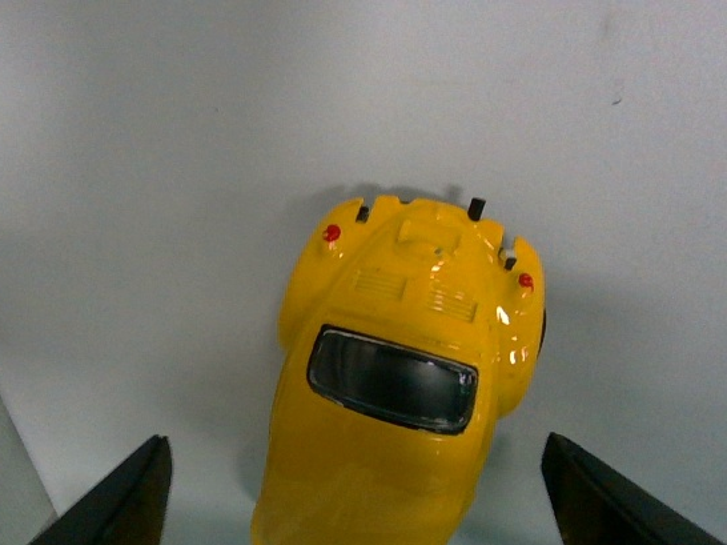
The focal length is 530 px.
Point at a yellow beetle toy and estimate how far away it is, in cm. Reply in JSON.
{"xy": [394, 415], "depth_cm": 8.4}
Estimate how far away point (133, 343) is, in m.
0.15
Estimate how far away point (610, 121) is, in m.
0.09
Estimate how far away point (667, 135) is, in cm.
8.6
